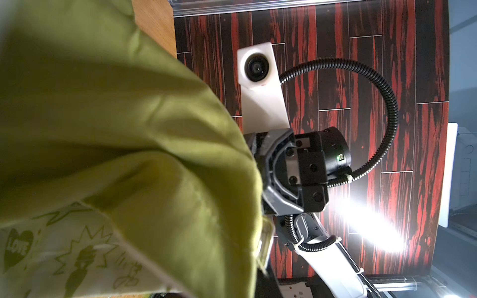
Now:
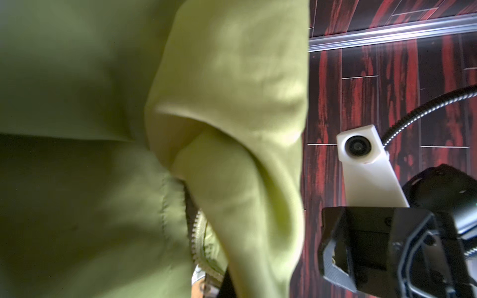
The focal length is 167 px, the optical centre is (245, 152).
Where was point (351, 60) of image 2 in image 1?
[260, 25]
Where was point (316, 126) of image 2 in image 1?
[234, 98]
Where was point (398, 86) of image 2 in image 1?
[301, 54]
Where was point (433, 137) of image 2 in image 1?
[327, 102]
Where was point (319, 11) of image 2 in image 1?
out of view
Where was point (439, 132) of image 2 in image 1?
[331, 96]
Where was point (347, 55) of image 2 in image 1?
[257, 19]
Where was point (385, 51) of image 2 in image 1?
[290, 16]
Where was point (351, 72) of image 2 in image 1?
[261, 39]
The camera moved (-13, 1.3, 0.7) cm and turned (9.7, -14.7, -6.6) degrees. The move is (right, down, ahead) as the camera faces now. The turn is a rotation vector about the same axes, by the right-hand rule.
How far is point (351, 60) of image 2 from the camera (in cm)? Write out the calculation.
Same point in image 1: (260, 25)
Lens distortion: small, but non-square pixels can throw off triangulation
Depth by eye: about 60.2 cm
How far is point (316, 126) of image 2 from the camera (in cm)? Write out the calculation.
Same point in image 1: (234, 98)
Lens distortion: small
Without the rotation = (234, 98) rotated by (-9.7, 14.7, 6.6) degrees = (281, 129)
Disparity in x = 281 - 316 = -35 px
Pixels from centre = 281 - 245 = 36 px
Depth = (focal length * move right - pixels from centre * move ahead) / disparity = (167 * (-13) - 36 * 0.7) / (-35) = (-2171 - 25.2) / (-35) = -2196.2 / (-35) = 62.7 cm
